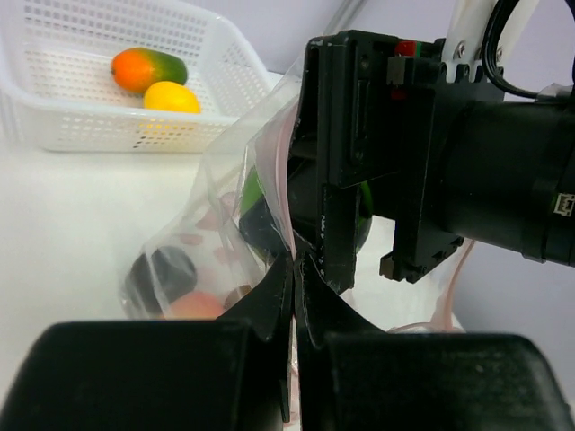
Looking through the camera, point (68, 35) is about 19.3 in away.
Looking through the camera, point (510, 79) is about 22.1 in away.
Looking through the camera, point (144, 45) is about 21.9 in away.
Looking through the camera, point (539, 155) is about 4.3 in away.
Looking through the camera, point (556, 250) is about 4.4 in away.
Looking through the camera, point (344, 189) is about 5.1 in away.
